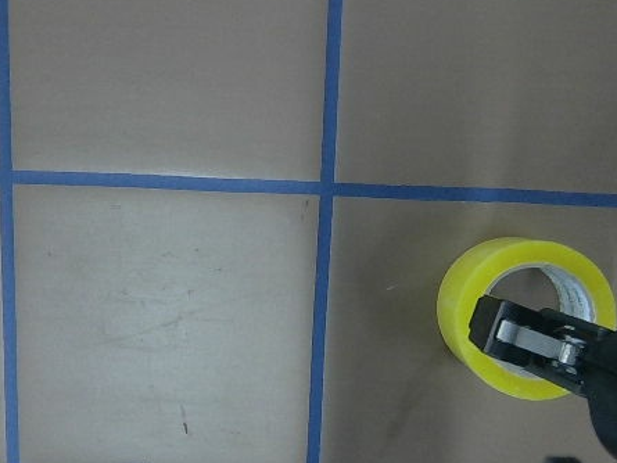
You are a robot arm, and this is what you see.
Say the depth of point 420,29. (in mm)
461 mm.
Could you tell me how far apart point 420,29 and point 339,284 really are, in mm?
194 mm.
Quick one: depth of point 512,21, in mm?
461 mm.
what is distance of point 555,78 to the camera
(in mm)
467 mm.
